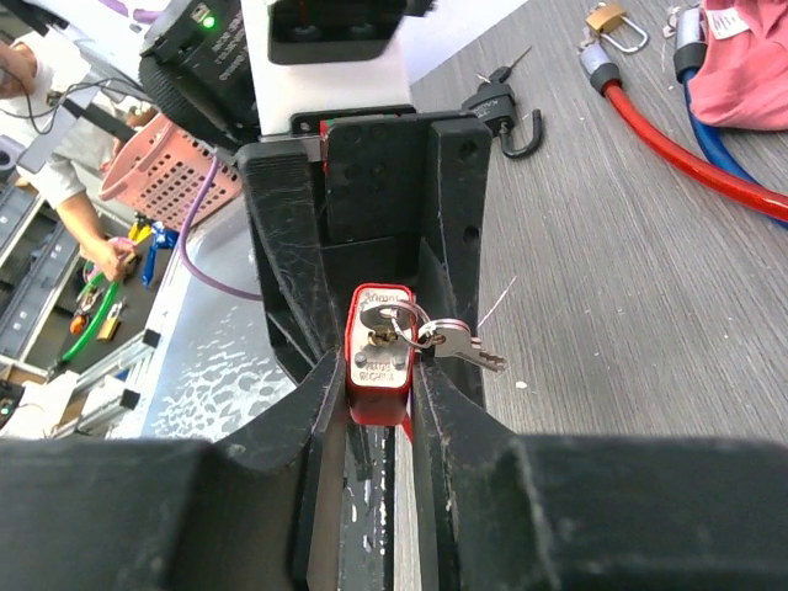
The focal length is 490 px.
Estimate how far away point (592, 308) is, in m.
0.343
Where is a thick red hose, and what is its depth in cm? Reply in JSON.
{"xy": [756, 197], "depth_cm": 28.4}
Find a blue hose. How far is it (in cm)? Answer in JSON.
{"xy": [707, 136], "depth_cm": 33.6}
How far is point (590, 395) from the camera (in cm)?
31.3
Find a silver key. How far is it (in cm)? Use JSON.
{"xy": [456, 341], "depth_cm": 13.3}
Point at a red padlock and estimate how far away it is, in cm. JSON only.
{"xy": [378, 357], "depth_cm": 12.5}
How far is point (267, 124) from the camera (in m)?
0.180
